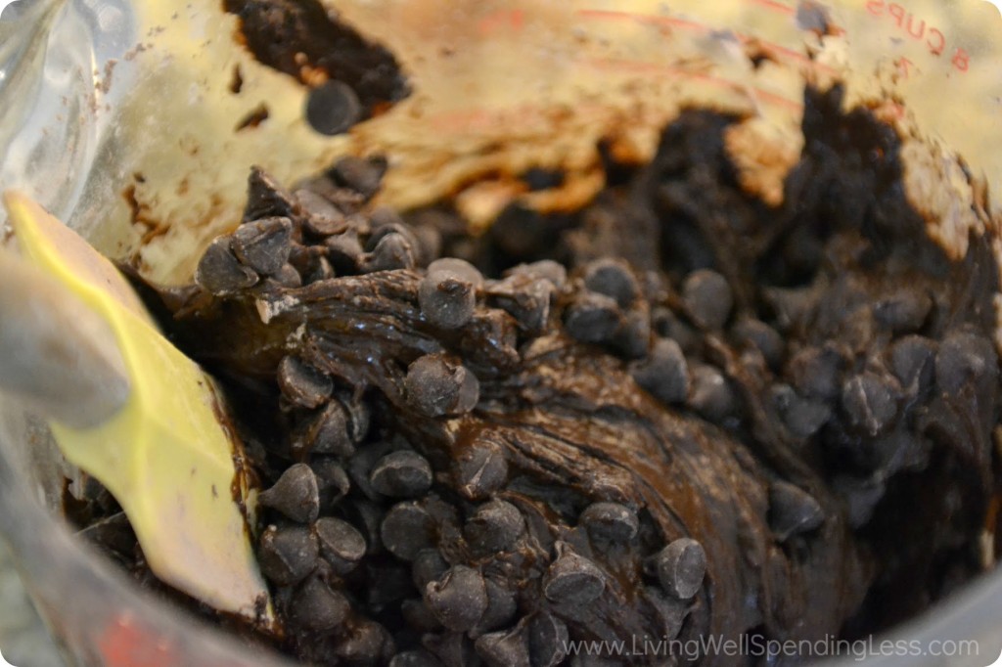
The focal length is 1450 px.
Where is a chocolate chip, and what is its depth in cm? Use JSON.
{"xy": [441, 386], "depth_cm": 20.8}
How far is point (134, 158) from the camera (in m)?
0.233
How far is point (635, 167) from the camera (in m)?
0.257
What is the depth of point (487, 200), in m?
0.260
